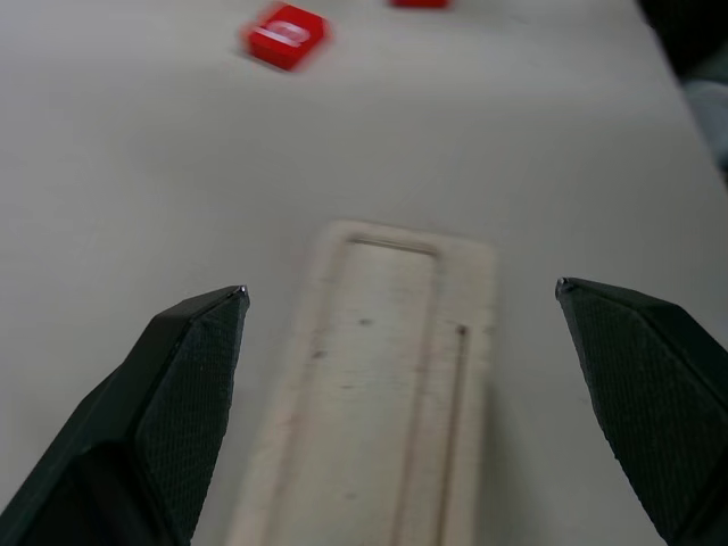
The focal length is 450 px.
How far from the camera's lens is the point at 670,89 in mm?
197

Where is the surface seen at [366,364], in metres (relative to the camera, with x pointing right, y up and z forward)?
(0.001, -0.027, 0.134)

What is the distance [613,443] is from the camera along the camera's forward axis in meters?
0.08

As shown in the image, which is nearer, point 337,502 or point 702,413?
point 702,413

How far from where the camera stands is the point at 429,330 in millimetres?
138

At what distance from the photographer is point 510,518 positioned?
0.11 meters

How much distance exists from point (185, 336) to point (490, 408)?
91mm

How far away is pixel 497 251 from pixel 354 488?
0.288 feet

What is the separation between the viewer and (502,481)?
0.12 m

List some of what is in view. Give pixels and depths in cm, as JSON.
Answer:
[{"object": "tray", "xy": [386, 377], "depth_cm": 13.2}]

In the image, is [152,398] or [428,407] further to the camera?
[428,407]

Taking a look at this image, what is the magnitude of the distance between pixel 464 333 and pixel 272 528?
7.6 cm

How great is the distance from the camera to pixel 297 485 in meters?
0.12

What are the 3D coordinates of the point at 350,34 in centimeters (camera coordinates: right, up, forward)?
(-0.6, 11.4, 21.1)

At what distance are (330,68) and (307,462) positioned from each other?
0.537ft

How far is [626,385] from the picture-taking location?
77 mm

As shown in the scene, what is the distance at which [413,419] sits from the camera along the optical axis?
0.414 ft

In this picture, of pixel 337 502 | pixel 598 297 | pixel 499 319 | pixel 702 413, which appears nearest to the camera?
pixel 702 413
